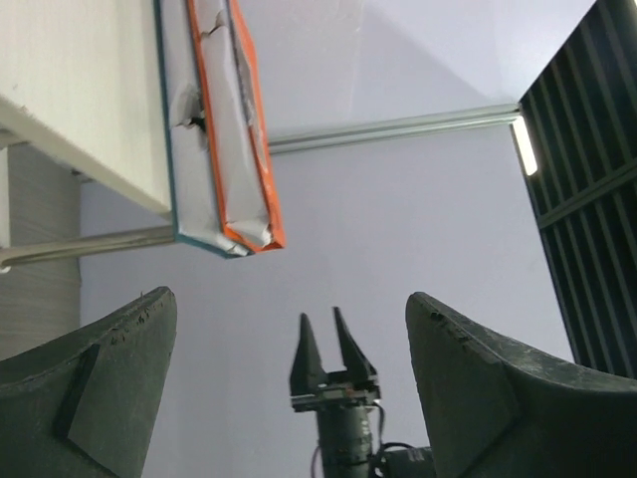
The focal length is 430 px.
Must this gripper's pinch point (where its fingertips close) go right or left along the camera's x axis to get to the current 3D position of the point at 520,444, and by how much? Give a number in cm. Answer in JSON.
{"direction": "right", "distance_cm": 4.4}

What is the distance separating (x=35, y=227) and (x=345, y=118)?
1.978 ft

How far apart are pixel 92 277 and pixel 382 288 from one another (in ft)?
1.900

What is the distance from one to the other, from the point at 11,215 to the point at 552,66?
99.28 inches

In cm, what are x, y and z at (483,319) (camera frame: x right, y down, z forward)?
(31.4, 15.3, 83.8)

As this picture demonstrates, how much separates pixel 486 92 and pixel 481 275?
1.152 feet

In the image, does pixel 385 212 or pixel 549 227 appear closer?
pixel 385 212

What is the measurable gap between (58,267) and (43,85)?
672 millimetres

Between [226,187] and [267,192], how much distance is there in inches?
1.33

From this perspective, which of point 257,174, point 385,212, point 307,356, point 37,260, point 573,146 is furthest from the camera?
point 573,146

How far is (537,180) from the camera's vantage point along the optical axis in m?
2.570

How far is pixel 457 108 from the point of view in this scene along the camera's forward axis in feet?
2.883

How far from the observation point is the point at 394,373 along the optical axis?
809mm

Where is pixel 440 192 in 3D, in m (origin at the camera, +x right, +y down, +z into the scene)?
(0.246, -0.094, 0.887)

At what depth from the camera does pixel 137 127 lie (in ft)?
0.973

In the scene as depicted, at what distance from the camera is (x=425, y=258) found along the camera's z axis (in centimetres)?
85.8

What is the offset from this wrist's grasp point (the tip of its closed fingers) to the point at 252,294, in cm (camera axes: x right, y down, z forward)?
(-12.0, 9.0, 69.2)

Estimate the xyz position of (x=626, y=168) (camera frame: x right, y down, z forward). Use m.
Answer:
(1.327, -0.303, 1.911)

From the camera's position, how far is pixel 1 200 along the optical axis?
53.4 cm

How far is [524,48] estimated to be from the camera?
0.714 m

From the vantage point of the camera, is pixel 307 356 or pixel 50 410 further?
pixel 307 356

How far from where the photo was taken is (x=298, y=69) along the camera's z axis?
2.318ft

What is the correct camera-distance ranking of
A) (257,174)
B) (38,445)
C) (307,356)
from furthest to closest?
1. (307,356)
2. (257,174)
3. (38,445)

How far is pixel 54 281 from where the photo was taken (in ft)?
2.409

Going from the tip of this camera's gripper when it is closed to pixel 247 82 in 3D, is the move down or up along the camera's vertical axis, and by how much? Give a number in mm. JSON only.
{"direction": "up", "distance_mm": 166}

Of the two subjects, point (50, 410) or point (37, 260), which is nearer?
point (50, 410)

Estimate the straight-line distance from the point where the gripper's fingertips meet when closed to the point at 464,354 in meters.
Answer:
0.068
